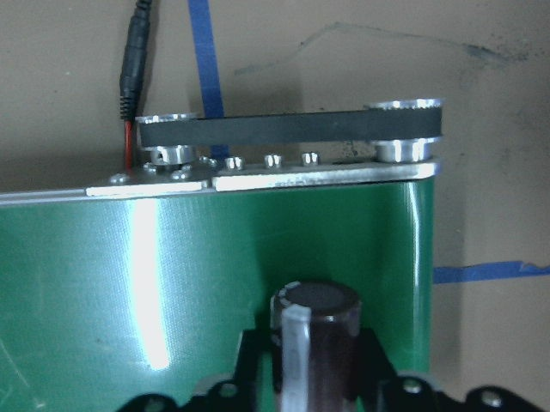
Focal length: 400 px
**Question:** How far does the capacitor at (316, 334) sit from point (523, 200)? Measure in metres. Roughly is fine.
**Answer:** 0.15 m

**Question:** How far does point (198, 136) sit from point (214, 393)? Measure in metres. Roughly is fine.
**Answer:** 0.10 m

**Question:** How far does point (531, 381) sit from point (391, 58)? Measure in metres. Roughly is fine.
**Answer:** 0.21 m

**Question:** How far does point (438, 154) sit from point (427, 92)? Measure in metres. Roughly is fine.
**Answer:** 0.03 m

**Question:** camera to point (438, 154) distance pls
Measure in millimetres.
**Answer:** 207 mm

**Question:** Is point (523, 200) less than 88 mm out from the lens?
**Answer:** nope

